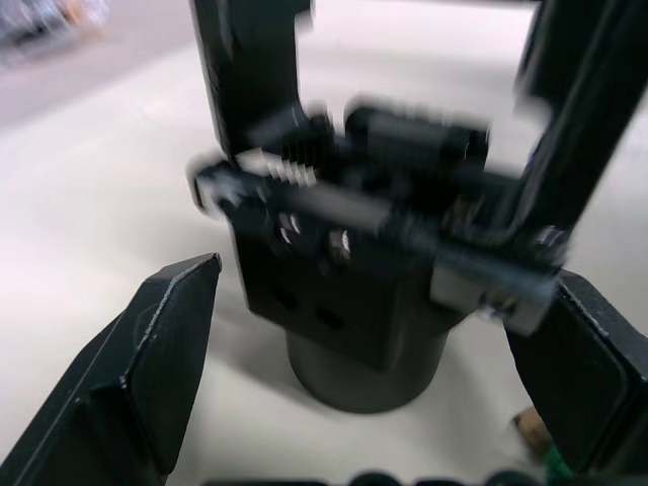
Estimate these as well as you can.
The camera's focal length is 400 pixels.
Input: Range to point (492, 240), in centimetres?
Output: ~6.5 centimetres
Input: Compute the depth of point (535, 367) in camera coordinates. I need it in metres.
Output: ~0.080 metres
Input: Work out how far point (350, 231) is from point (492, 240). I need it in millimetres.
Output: ~24 millimetres
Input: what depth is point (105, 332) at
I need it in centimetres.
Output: ~6.5 centimetres
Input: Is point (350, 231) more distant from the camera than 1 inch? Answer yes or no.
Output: Yes
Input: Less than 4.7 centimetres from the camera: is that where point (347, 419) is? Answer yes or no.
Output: No
